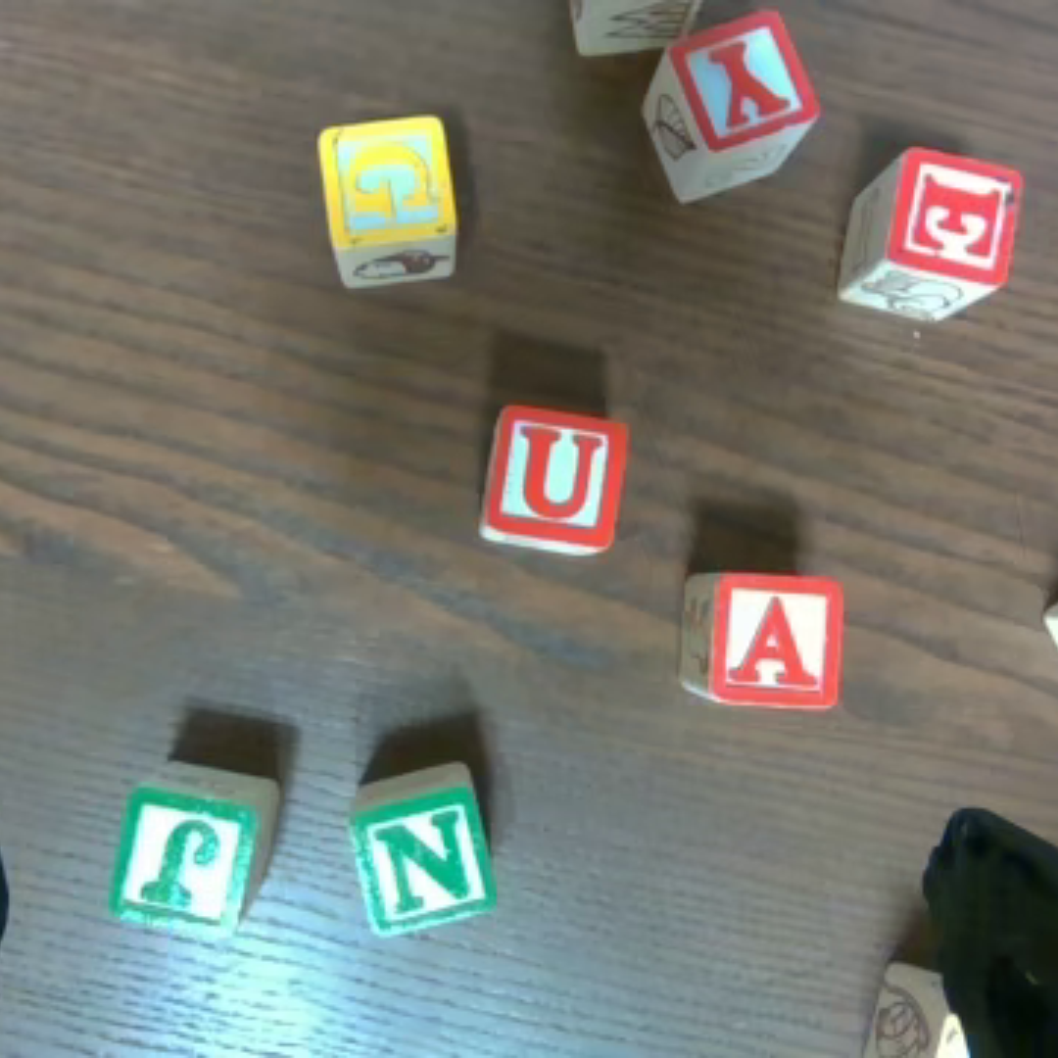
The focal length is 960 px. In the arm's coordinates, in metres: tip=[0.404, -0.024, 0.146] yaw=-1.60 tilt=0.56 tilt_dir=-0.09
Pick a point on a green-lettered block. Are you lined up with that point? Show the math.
Green-lettered block: at (421, 841)
Going straight down, the gripper lands at: (425, 721)
Gap right in the image: about -0.001 m
Gap up in the image: about -0.024 m
Image right, in the arm's axes = (cos(yaw), sin(yaw)) = (cos(-1.60), sin(-1.60)) = (-0.029, -1.000)
Image up, in the arm's axes = (-sin(yaw), cos(yaw)) = (1.000, -0.029)
Move = gap right * image right + gap up * image up = -0.001 * (-0.029, -1.000) + (-0.024) * (1.000, -0.029) = (-0.024, 0.002) m
Target = tip + move = (0.404, -0.024) + (-0.024, 0.002) = (0.380, -0.022) m
Length of the move = sqrt((-0.024)^2 + 0.002^2) = 0.024 m
Lined up (within 0.02 m)? 0.024 >= 0.02, so no
